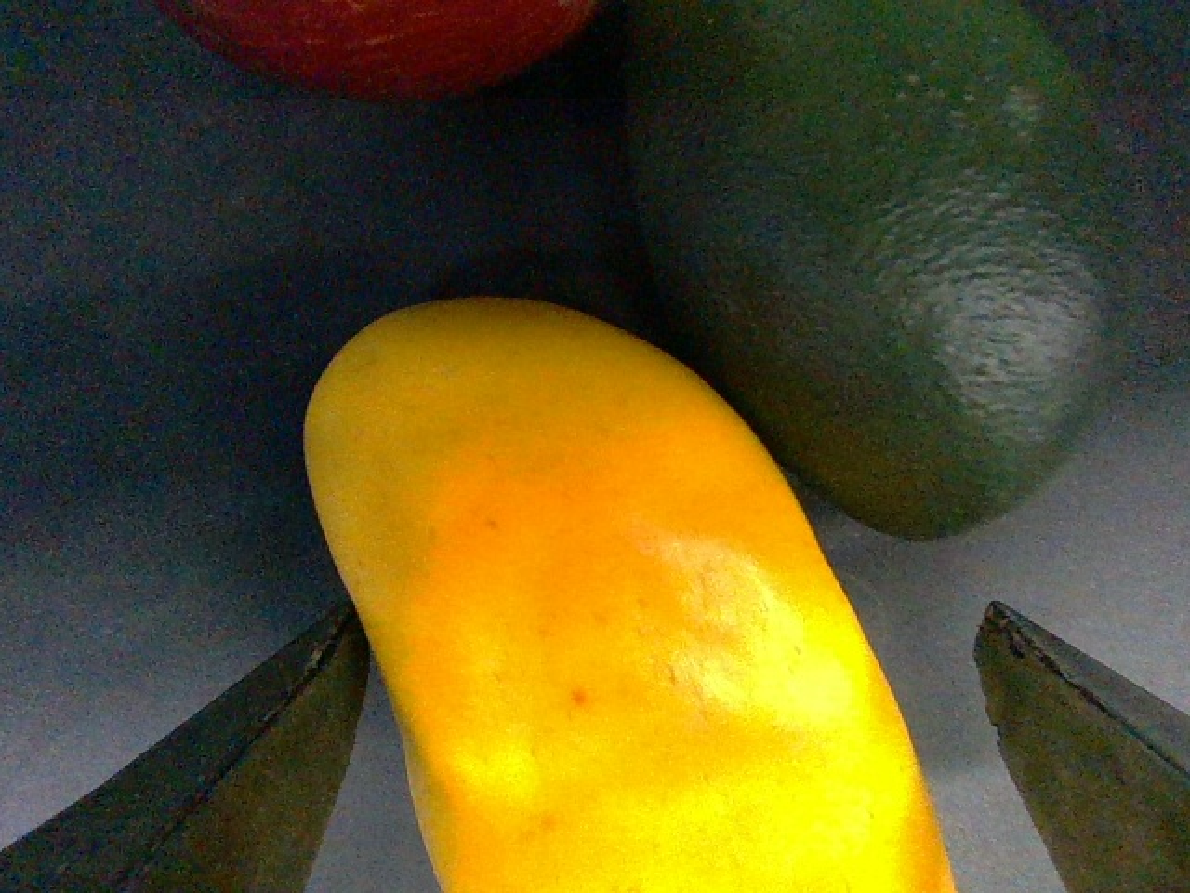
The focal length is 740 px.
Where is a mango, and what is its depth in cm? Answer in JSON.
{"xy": [614, 691], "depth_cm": 7.5}
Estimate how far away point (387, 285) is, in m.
0.12
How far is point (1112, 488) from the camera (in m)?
0.13
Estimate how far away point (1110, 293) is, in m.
0.08
